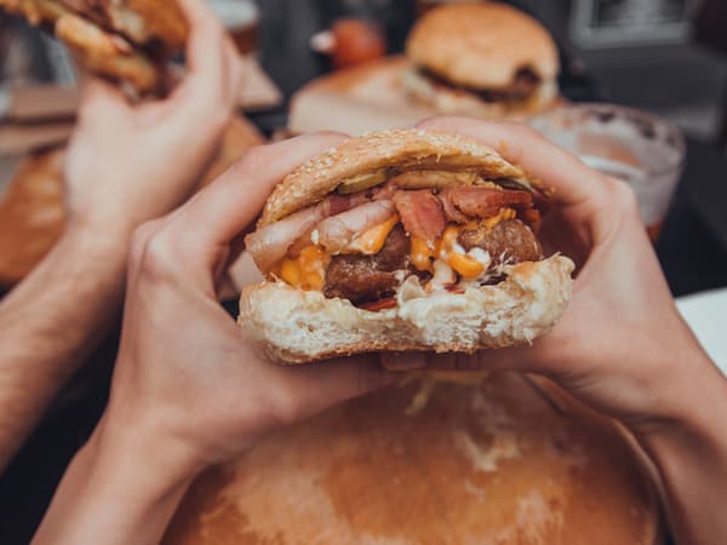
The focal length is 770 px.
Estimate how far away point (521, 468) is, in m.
0.315
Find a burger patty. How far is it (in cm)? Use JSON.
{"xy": [399, 263], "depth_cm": 27.2}
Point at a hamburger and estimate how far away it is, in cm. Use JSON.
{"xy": [401, 253], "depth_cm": 27.1}
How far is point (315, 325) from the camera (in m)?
0.243
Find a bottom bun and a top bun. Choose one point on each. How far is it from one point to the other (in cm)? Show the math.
Bottom bun: at (410, 319), depth ≈ 23.9 cm
Top bun: at (384, 158), depth ≈ 25.0 cm
Gap in the image plane ≈ 5.2 cm
Depth gap = 25.0 − 23.9 = 1.1 cm
Distance = √(gap in the image plane² + depth gap²) = √(5.2² + 1.1²) = 5.3 cm
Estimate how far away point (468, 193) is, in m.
0.271
